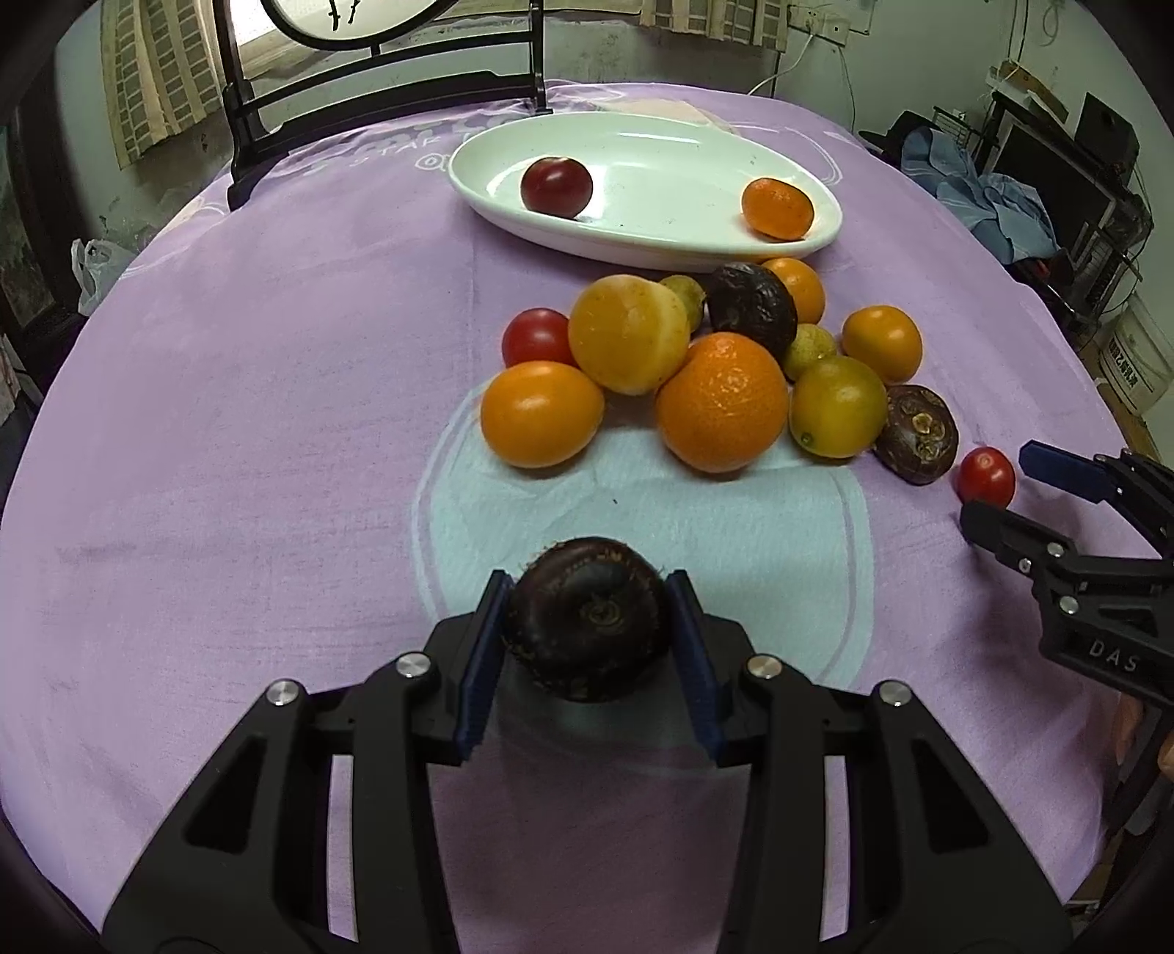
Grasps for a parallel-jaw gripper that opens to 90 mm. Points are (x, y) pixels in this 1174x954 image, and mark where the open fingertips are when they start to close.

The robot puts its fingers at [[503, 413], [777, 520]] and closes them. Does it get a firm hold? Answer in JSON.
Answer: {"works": false, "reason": "finger_hits_object"}

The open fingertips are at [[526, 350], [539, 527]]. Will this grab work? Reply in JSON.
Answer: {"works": true}

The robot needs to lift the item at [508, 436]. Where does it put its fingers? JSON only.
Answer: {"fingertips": [[565, 332], [800, 424]]}

